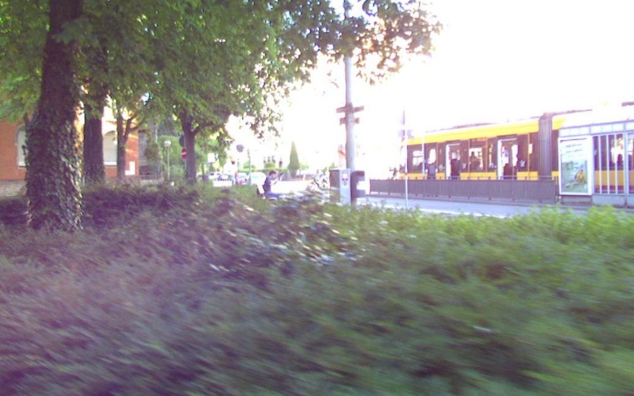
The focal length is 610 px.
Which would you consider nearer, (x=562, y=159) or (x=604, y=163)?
(x=604, y=163)

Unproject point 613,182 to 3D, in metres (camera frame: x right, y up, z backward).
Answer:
(10.18, 0.56, -22.36)

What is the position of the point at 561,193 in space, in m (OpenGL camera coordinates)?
(9.33, 0.20, -24.60)

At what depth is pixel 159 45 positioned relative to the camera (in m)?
8.29

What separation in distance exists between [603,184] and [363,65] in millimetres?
15100

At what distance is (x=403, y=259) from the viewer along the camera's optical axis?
14.9 ft

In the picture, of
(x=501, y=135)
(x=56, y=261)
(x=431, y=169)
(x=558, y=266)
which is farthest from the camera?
(x=431, y=169)

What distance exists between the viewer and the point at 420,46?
34.9 ft

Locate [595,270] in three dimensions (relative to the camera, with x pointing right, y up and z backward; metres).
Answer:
(1.92, -0.48, -4.49)

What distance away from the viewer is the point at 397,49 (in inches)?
421

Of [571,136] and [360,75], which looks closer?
[360,75]

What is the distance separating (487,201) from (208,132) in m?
13.3

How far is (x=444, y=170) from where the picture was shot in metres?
31.9

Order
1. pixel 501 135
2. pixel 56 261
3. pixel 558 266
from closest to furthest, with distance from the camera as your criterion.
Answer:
1. pixel 558 266
2. pixel 56 261
3. pixel 501 135

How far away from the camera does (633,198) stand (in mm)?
19090

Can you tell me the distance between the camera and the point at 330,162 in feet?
260

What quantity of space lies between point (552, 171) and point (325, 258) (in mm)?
21885

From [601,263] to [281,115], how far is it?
2583cm

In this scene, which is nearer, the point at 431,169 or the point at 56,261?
the point at 56,261

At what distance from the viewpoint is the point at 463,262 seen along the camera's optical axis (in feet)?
14.1

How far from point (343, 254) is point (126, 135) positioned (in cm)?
3649

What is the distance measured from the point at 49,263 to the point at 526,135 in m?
23.4

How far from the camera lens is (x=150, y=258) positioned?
6003 millimetres
